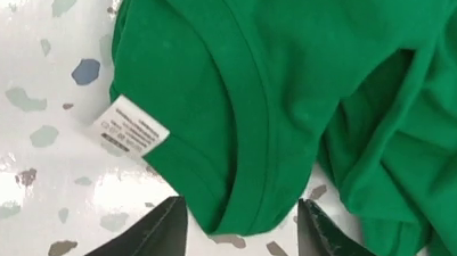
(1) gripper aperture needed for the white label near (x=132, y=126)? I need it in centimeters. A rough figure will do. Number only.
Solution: 3
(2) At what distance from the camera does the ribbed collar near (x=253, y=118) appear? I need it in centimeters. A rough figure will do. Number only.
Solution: 24
